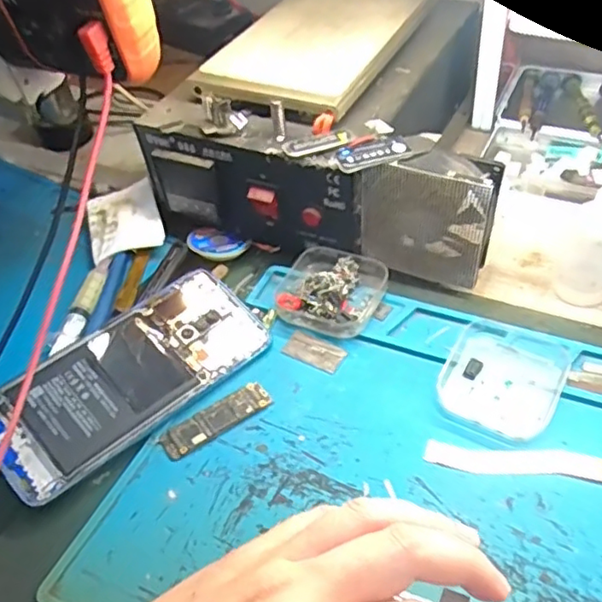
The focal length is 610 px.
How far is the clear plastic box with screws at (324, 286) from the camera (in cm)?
40.3
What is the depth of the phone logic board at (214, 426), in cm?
34.9
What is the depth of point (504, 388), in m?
0.34
